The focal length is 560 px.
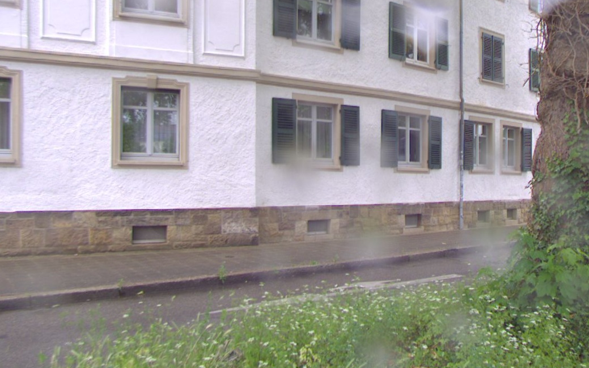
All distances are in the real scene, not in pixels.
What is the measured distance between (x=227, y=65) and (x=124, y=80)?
7.04 ft

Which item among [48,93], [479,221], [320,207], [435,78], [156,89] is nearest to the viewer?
[48,93]

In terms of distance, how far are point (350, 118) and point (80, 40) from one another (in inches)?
253

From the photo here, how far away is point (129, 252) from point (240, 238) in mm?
2333

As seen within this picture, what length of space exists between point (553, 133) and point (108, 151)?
31.3 ft

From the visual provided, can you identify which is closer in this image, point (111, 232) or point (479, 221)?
point (111, 232)

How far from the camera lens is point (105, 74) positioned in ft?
39.6

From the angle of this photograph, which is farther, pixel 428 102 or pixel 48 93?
pixel 428 102

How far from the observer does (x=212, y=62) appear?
12727 millimetres

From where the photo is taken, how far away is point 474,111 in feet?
57.9

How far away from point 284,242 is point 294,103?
3234 millimetres

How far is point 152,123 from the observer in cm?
1252

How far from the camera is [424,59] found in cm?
1667

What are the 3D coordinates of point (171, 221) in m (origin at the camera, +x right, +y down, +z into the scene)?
(-2.58, 0.77, 12.39)

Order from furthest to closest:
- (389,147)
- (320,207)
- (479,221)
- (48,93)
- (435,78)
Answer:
(479,221), (435,78), (389,147), (320,207), (48,93)

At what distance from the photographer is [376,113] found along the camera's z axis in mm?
15067

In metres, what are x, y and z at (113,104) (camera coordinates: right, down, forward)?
(-3.69, -1.58, 12.08)

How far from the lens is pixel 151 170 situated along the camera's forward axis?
12374 mm

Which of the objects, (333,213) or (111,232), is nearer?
(111,232)

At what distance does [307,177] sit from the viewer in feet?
46.0

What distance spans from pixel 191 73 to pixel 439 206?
827cm

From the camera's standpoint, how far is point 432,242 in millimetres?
13202

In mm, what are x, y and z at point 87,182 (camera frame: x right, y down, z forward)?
(-4165, -41, 12004)
